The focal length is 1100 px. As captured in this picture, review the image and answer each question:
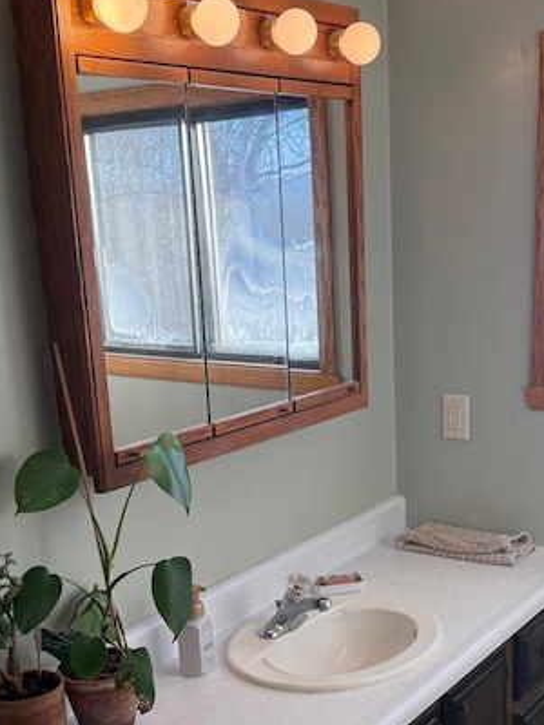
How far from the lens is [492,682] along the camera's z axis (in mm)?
2245

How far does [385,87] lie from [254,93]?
0.67 m

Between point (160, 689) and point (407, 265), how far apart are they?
1.30 m

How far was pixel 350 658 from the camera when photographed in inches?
90.0

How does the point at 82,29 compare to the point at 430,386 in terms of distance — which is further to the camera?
the point at 430,386

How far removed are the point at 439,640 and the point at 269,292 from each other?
31.2 inches

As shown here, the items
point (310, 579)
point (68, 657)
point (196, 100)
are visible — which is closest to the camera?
point (68, 657)

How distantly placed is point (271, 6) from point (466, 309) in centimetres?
91

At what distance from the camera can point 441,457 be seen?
2861 millimetres

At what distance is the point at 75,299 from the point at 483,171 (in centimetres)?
125

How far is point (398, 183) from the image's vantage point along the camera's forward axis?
2829 mm

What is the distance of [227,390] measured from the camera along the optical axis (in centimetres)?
219

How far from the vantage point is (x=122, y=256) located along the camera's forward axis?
194 centimetres

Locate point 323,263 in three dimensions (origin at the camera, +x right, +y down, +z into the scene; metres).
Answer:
(0.12, -0.21, 2.49)

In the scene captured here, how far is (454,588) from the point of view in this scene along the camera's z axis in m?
2.45

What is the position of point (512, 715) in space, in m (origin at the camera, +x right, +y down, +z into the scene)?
(0.54, 0.79, 2.36)

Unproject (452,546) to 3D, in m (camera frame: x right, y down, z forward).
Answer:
(0.44, 0.45, 2.65)

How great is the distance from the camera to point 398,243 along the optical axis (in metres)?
2.84

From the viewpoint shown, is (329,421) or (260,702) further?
(329,421)

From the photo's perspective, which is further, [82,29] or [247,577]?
[247,577]

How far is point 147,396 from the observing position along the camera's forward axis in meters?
2.00

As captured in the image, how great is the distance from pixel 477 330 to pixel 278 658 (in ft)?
3.37

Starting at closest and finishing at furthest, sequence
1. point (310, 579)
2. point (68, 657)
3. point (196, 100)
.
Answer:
point (68, 657) → point (196, 100) → point (310, 579)
